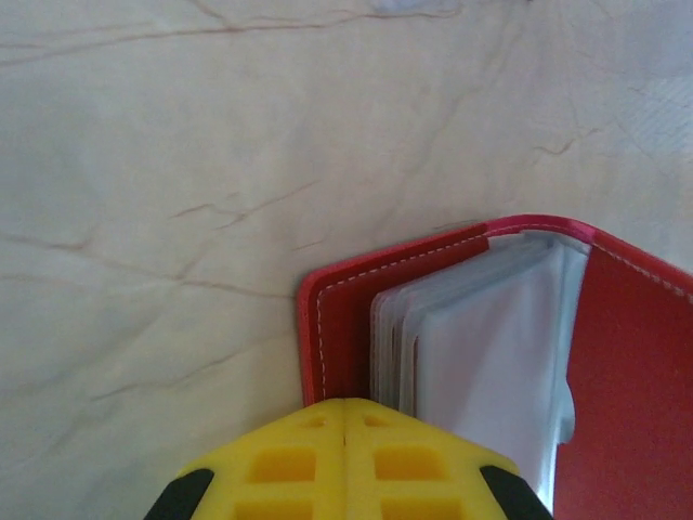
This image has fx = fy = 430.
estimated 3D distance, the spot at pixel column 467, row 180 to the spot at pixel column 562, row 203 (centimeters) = 6
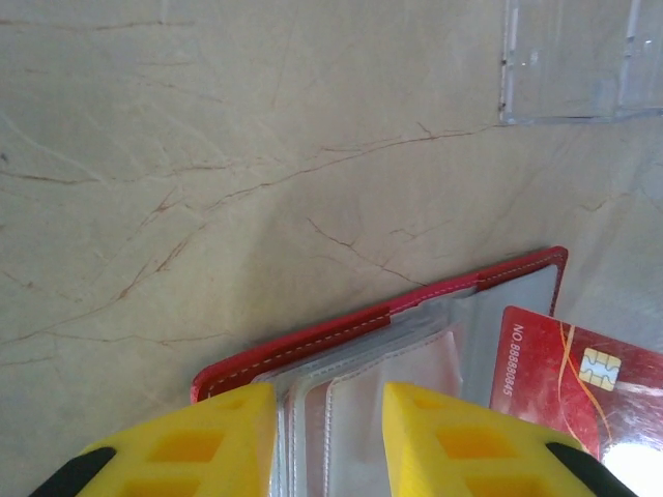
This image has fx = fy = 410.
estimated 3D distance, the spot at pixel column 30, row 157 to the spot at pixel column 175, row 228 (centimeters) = 3
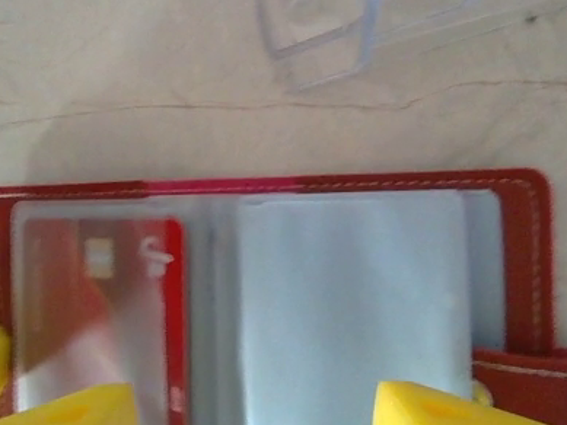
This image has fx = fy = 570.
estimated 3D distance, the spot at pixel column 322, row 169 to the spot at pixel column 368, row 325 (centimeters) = 4
